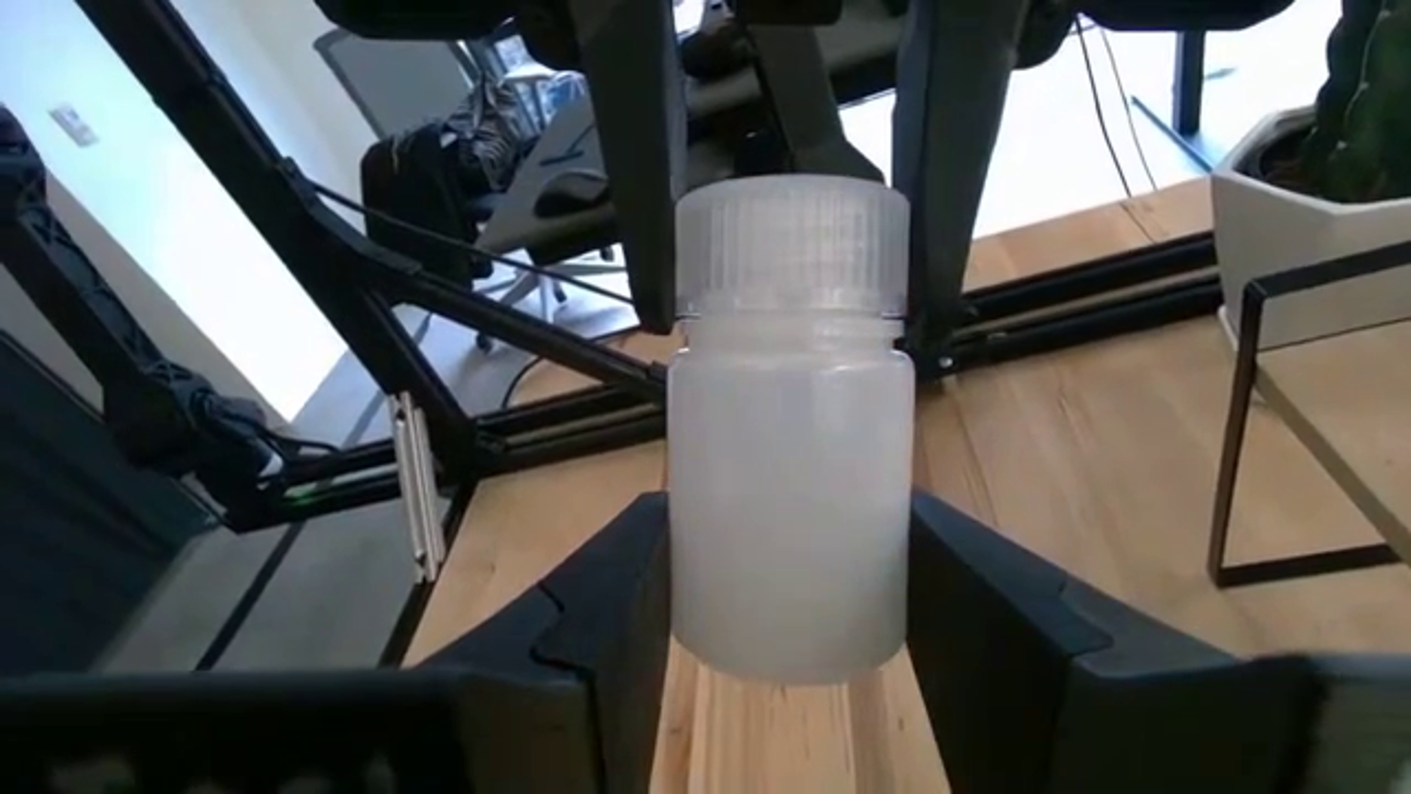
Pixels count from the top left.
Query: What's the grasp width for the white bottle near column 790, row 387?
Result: 1.3 inches
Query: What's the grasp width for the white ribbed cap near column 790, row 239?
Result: 0.6 inches
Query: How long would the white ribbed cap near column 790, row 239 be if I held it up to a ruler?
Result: 1.2 inches
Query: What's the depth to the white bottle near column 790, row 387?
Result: 3.4 inches
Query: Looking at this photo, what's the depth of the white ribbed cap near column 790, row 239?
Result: 3.4 inches
